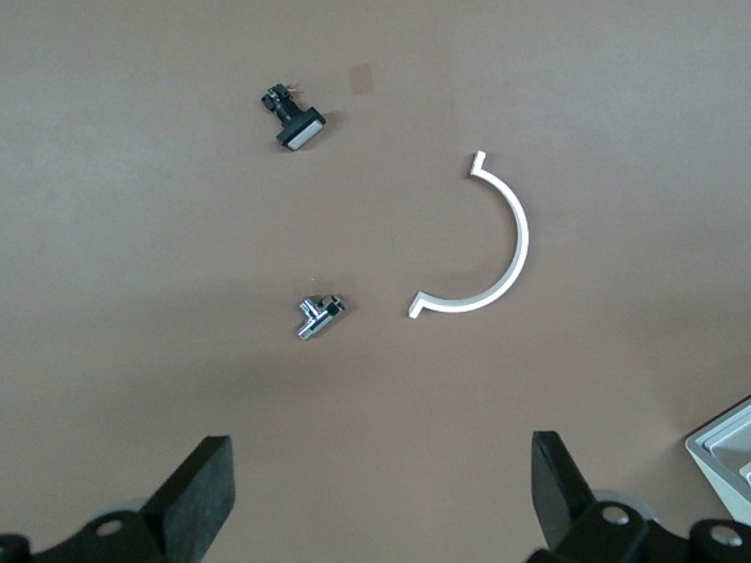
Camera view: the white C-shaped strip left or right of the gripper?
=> Right.
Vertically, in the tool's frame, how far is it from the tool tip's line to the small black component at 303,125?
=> Up by 16.2cm.
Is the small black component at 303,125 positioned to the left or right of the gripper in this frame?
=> Left.
